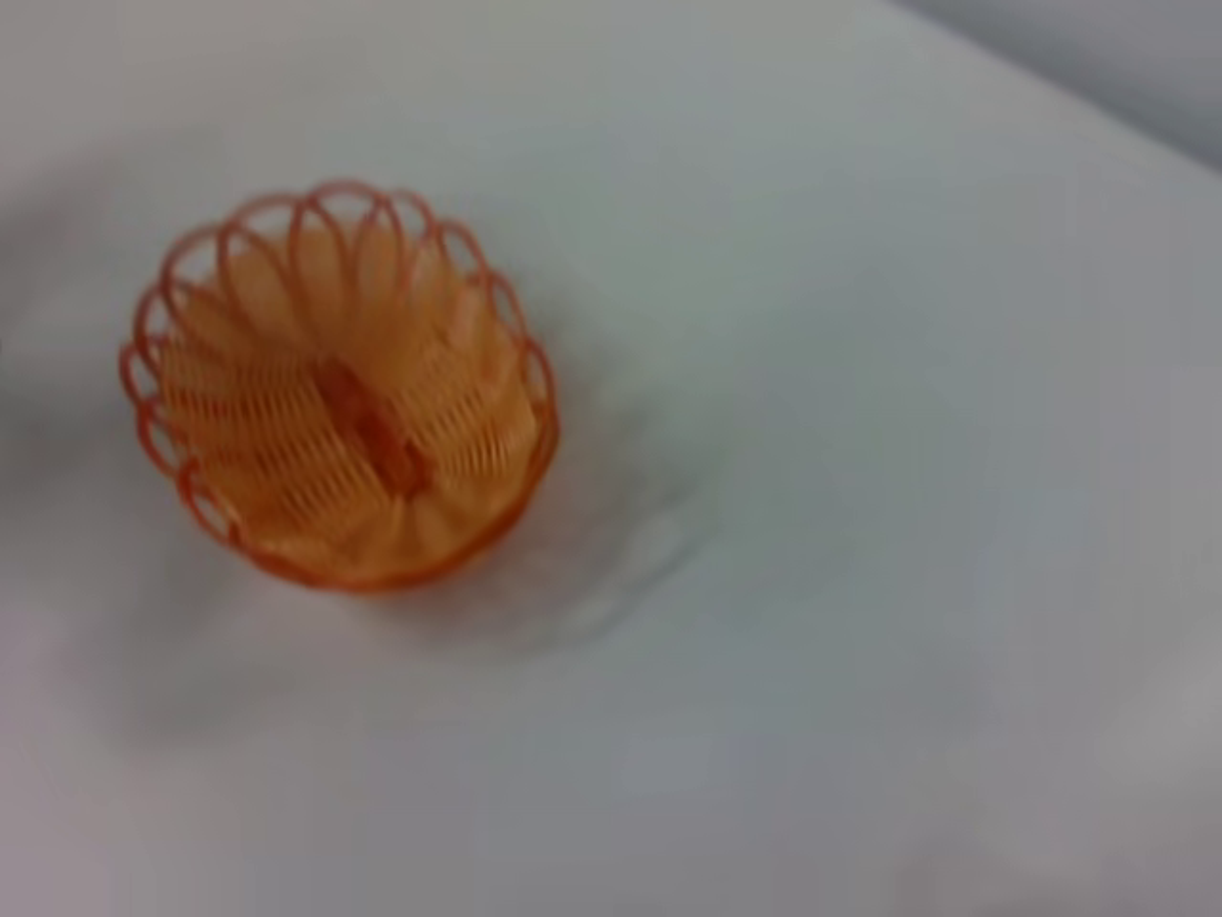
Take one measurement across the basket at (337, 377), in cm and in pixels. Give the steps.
Real span: about 13.7 cm
Opposite edges: (171, 476), (516, 304)
Span in pixels = sqrt((516 - 171)^2 + (476 - 304)^2) = 385 px
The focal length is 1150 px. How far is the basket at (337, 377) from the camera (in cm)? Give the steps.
Depth = focal length * real span / span in pixels = 1150 * 13.7 / 385 = 40.9 cm
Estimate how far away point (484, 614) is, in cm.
36.4
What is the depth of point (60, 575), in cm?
39.7
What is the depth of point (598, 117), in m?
0.494
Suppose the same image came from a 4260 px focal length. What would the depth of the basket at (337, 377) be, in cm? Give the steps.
Depth = focal length * real span / span in pixels = 4260 * 13.7 / 385 = 151.6 cm
